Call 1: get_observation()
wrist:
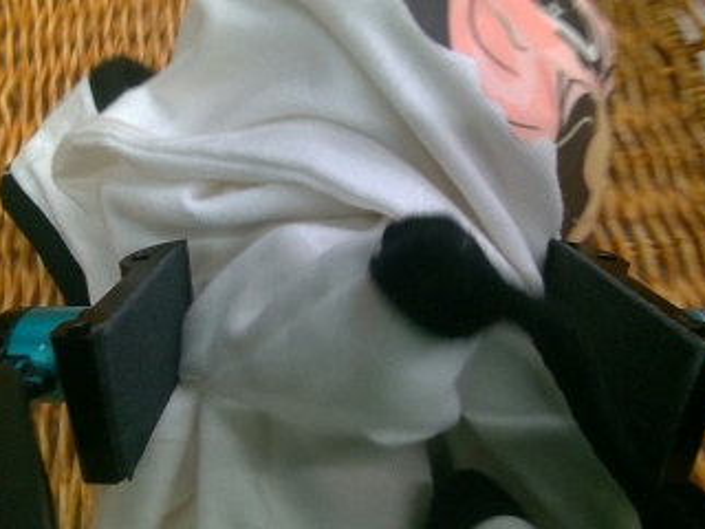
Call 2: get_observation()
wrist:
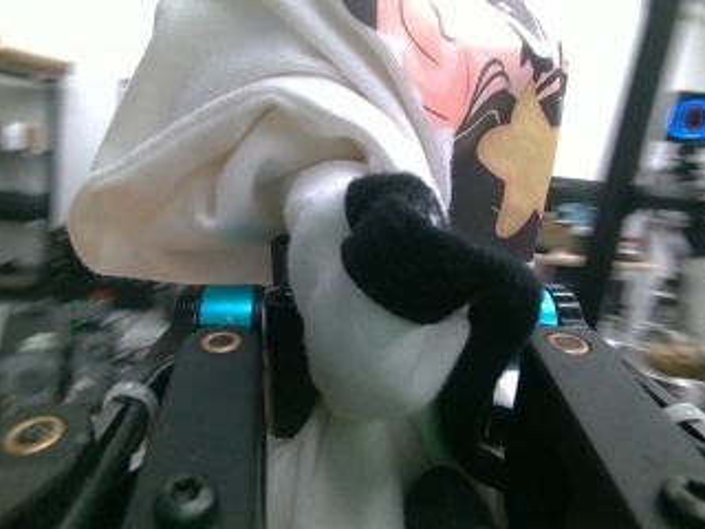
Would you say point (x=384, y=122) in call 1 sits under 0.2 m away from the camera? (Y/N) Y
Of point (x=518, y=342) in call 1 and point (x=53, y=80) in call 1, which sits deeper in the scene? Point (x=53, y=80) in call 1
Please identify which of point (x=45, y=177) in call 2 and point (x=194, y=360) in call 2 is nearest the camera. Point (x=194, y=360) in call 2
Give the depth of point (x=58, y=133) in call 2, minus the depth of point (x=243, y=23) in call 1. 2.867 m
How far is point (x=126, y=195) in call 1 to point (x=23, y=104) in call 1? 0.142 m
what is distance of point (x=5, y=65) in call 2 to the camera 2.781 m
